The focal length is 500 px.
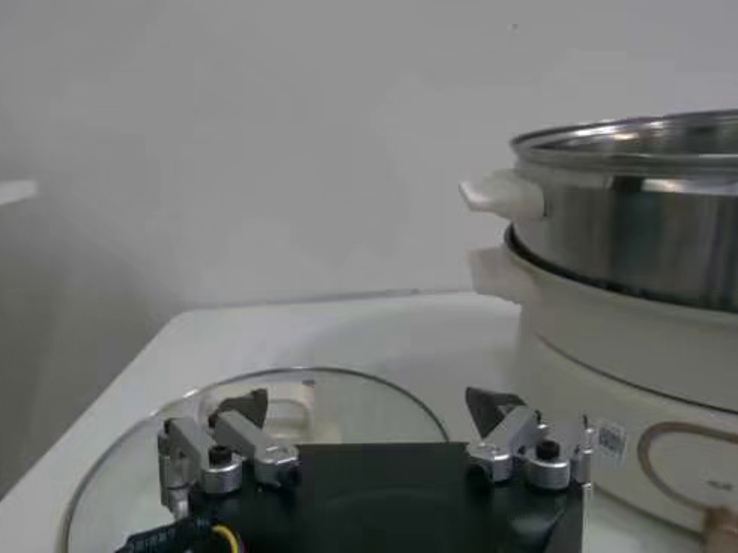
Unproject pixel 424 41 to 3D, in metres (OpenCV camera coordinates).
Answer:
(0.063, -0.271, 0.575)

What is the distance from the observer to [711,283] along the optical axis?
0.24 m

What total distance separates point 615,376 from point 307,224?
0.45 m

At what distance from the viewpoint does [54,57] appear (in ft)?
1.92

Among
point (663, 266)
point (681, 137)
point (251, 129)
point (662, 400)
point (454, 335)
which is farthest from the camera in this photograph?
point (251, 129)

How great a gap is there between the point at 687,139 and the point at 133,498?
1.738 feet

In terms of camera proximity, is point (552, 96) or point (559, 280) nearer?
point (559, 280)

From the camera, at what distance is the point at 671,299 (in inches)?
9.96

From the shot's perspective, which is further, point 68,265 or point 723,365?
point 68,265

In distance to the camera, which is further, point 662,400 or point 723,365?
point 662,400

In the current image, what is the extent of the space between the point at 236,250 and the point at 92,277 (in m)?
0.22

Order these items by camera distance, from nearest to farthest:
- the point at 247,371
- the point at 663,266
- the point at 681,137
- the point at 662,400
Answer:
the point at 663,266, the point at 662,400, the point at 681,137, the point at 247,371

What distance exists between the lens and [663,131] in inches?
17.11

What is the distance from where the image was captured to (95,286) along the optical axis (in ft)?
2.26

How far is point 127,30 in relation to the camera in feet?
1.88

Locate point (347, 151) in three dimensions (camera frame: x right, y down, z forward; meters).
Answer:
(-0.027, -0.157, 0.621)

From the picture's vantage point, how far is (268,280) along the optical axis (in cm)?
68.4

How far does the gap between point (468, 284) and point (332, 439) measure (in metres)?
0.38

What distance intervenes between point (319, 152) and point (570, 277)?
404 mm

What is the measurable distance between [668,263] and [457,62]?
0.41 m

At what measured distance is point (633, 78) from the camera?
58.6 centimetres

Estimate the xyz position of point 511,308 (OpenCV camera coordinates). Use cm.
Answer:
(17.5, 4.0, 61.8)

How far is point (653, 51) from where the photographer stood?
57.5cm
